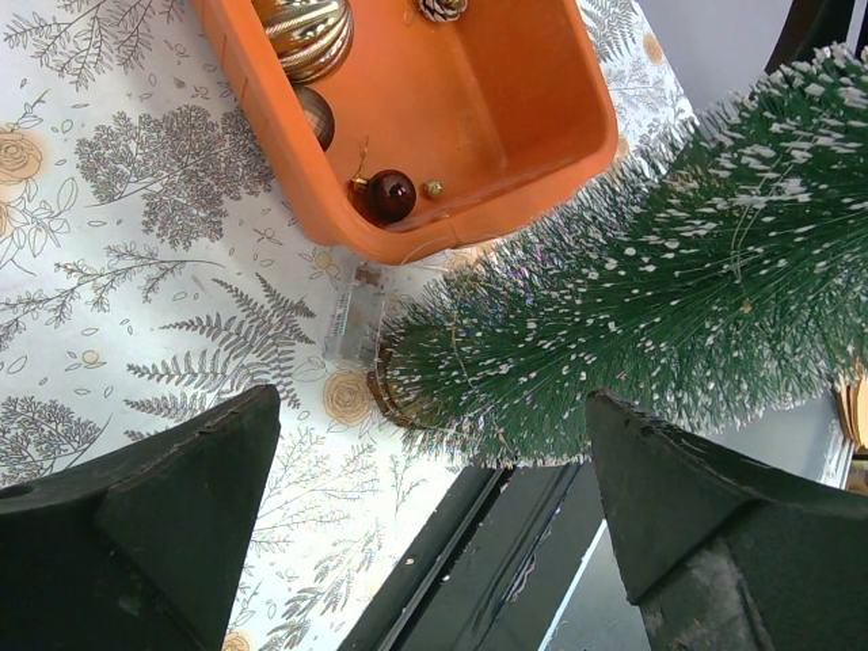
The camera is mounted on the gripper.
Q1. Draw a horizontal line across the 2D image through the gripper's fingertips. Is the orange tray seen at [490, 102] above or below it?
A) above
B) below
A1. A)

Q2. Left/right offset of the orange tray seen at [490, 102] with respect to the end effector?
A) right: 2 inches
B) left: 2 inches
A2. A)

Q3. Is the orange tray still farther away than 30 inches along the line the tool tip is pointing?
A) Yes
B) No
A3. B)

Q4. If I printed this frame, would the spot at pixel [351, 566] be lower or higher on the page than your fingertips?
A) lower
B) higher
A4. A)

